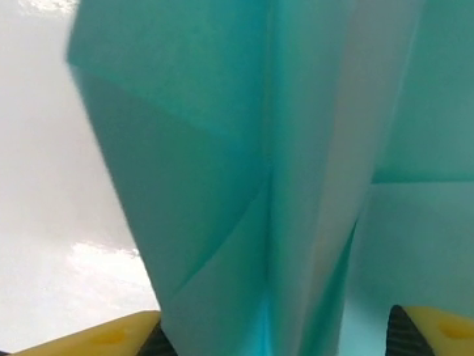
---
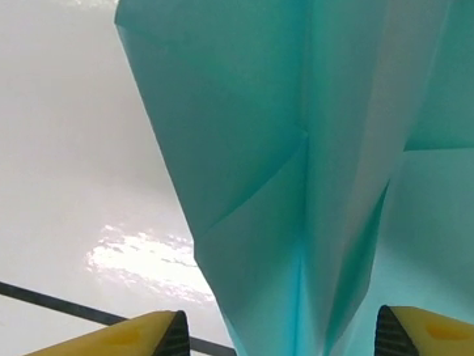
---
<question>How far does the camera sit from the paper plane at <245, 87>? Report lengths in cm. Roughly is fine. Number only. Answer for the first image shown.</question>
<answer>9</answer>
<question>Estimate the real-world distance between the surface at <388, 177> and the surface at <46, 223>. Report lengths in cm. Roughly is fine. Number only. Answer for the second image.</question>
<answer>9</answer>
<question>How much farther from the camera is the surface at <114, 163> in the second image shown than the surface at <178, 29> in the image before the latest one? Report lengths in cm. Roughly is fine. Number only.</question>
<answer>4</answer>
